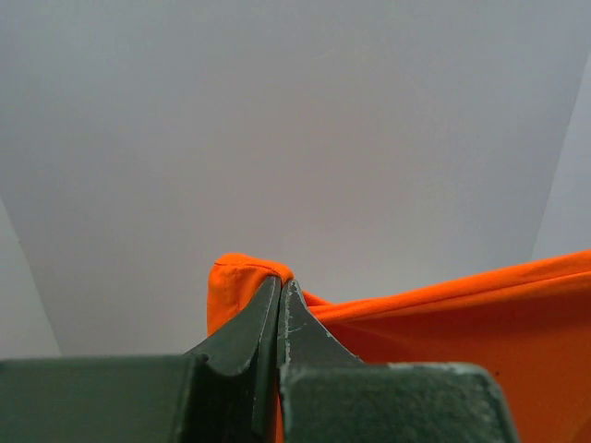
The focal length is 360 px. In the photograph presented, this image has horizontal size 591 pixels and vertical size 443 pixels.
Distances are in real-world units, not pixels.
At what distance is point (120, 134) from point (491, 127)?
2.492 ft

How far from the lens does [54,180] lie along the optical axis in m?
0.607

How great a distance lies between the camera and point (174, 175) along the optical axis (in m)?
0.658

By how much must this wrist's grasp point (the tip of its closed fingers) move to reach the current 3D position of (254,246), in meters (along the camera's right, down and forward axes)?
(-0.091, 0.023, 0.611)

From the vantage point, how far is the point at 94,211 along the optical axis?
0.645m

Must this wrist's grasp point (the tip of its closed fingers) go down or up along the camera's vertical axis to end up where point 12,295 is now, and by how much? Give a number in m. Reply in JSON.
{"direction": "down", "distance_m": 0.094}

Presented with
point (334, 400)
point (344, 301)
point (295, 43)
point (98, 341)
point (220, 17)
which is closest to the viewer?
point (334, 400)

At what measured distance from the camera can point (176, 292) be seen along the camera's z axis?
75.5 cm

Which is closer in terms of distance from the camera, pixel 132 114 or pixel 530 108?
pixel 132 114

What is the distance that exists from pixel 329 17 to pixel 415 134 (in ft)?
0.944

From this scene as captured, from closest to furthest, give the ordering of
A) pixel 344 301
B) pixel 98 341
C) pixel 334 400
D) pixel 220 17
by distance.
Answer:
pixel 334 400 < pixel 220 17 < pixel 98 341 < pixel 344 301

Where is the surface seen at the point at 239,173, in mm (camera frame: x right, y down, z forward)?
(-118, -97, 689)

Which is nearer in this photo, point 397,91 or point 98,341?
point 397,91

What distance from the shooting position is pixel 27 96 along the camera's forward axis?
550mm

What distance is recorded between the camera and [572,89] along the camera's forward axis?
804 millimetres

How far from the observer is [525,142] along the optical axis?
839mm

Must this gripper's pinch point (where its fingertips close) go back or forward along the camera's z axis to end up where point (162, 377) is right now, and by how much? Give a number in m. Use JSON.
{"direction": "back", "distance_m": 0.116}

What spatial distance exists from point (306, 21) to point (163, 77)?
0.849ft

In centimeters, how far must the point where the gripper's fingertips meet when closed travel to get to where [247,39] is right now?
56.9

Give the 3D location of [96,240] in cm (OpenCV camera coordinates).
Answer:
(-38.3, 3.0, 66.7)

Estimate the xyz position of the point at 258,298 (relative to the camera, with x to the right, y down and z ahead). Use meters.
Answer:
(-0.014, 0.023, 0.114)

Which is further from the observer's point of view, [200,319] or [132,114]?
[200,319]

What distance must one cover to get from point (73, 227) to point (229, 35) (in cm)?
43.7

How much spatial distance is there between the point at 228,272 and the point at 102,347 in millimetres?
769

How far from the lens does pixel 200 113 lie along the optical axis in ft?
2.060

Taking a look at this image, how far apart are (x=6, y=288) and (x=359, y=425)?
0.737 m

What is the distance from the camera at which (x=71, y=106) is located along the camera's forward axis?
57.1 centimetres
